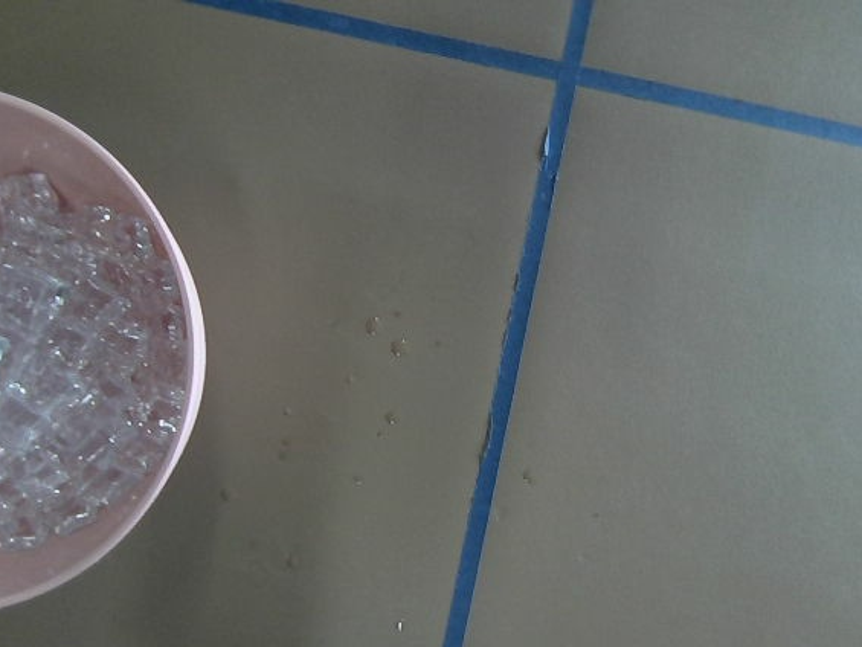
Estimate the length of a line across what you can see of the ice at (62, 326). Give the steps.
Real size: about 14.8 cm
Edge pixels: (62, 209), (62, 534)
Apparent size = 534 - 209 = 325 px
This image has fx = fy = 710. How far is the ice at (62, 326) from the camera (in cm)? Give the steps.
Distance from the camera = focal length * real size / apparent size = 710 * 14.8 / 325 = 32.3 cm
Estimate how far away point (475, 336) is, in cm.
36.5
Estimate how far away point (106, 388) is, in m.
0.318
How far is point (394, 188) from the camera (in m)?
0.363
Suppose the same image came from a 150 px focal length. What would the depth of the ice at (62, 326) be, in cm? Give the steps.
Distance from the camera = focal length * real size / apparent size = 150 * 14.8 / 325 = 6.8 cm
